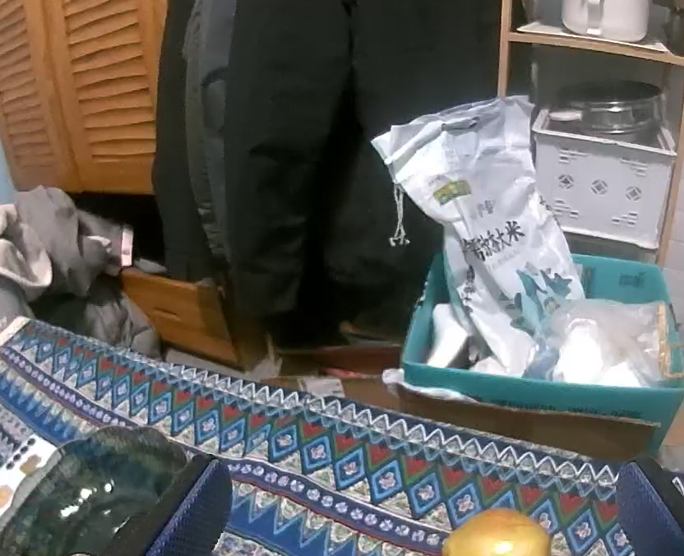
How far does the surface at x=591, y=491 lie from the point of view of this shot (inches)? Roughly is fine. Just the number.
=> 15
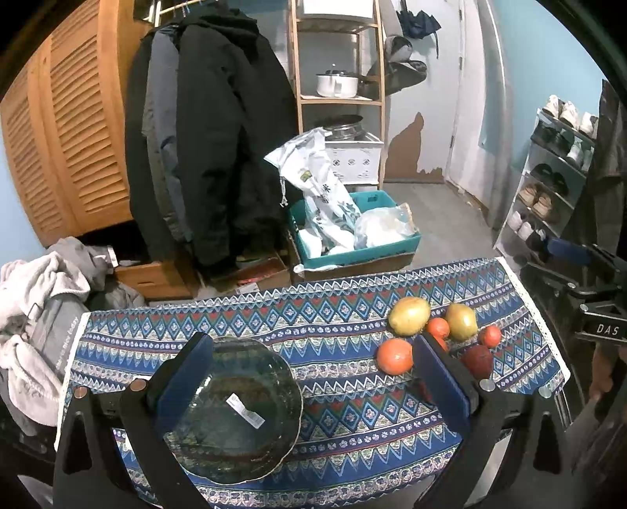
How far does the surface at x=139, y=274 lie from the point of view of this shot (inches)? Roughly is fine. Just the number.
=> 31
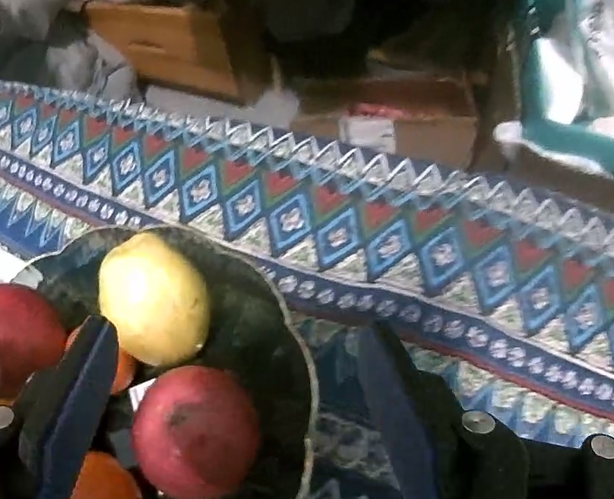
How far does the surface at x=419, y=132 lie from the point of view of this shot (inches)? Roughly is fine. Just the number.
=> 24
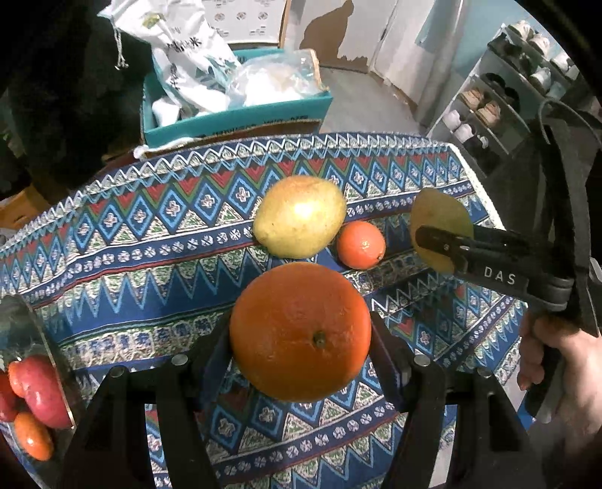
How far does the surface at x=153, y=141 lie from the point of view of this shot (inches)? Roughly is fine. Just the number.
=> 11
